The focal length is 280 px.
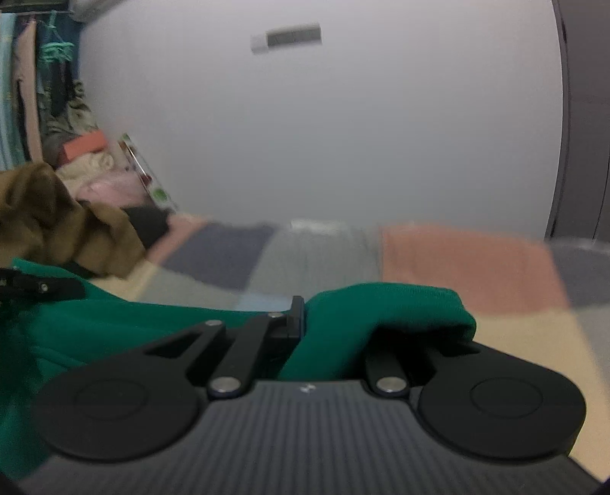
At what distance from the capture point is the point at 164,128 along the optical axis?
4.540 feet

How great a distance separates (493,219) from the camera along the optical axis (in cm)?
119.8

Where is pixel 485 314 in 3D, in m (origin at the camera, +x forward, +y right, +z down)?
(0.220, 0.164, 0.072)

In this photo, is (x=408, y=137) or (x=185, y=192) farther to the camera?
(x=185, y=192)

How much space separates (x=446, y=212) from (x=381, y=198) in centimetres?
32.6

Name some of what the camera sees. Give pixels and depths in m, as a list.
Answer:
- bed (465, 263): 0.273 m

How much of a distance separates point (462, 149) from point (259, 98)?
3.183 ft

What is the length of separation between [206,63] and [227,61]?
0.400 feet

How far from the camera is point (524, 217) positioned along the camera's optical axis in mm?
1140

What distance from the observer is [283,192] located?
1414 mm

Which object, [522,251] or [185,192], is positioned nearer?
[522,251]

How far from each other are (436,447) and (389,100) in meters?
1.286

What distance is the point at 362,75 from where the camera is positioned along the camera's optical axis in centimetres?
108.5

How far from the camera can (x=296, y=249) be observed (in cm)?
37.0

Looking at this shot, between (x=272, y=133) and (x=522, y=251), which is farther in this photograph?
(x=272, y=133)

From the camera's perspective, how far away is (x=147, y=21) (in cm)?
110.2

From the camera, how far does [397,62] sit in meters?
1.022

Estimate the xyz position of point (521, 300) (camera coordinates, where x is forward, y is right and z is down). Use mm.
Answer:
(215, 208, 62)
